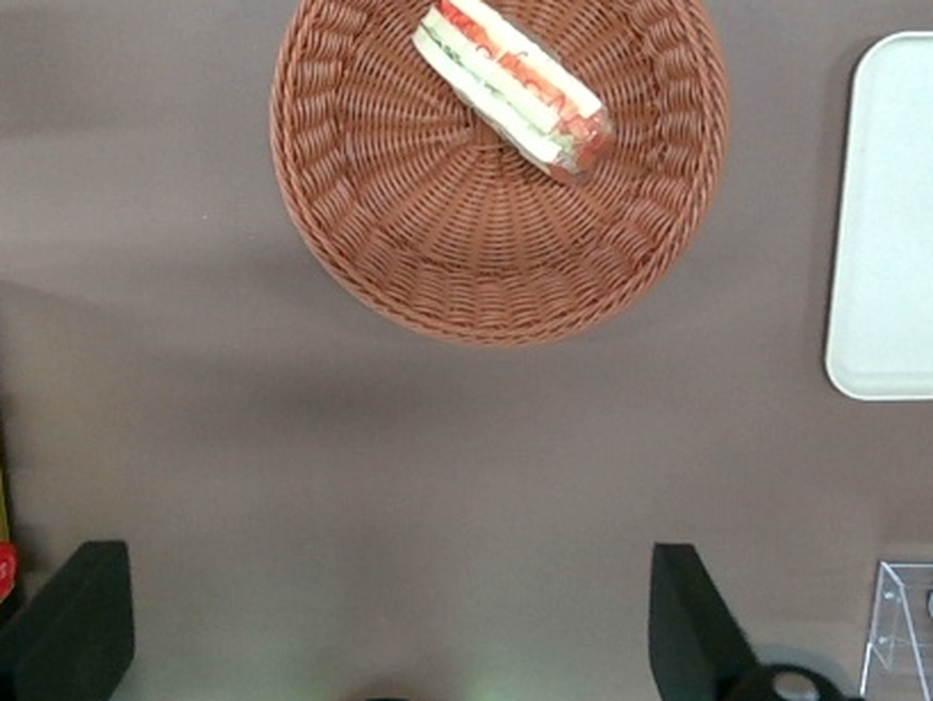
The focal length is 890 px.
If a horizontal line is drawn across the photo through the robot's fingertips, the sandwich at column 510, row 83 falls above it.
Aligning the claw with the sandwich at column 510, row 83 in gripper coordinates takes 1.6 inches right and 4.1 inches up.
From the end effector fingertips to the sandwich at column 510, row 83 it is 15.2 inches.
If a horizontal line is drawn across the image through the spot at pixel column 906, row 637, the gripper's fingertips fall above it.
